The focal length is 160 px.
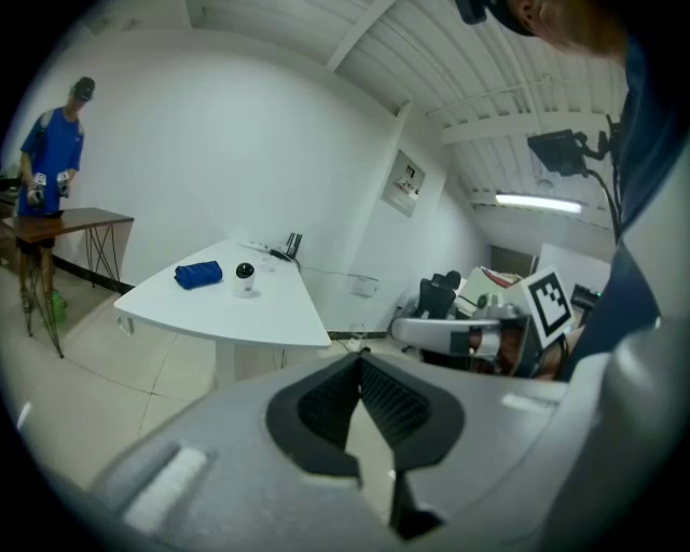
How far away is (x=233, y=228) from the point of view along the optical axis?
1.145m

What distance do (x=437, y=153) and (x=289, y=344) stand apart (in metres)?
2.340

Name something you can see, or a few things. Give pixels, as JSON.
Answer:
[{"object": "blue cloth", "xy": [197, 276]}]

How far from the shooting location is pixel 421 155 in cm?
146.8

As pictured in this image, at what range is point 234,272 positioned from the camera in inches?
24.79

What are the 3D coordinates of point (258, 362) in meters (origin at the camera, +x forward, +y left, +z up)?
(1.021, 0.697, -0.656)

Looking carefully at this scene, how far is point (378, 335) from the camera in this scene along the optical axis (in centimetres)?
204.9

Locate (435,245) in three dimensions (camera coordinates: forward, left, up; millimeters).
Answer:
(2319, -1270, 452)

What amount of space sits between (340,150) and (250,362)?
1.949 metres

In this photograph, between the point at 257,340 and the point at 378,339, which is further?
the point at 378,339

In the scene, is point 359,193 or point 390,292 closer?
point 359,193

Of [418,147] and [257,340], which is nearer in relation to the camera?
[257,340]

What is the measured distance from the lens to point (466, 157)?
1.746m

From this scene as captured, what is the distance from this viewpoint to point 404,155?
1385mm

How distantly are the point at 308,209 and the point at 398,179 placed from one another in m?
0.921

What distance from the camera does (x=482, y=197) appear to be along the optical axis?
230.4cm

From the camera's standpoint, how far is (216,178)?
3.113ft

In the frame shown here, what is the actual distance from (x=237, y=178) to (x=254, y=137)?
374 millimetres
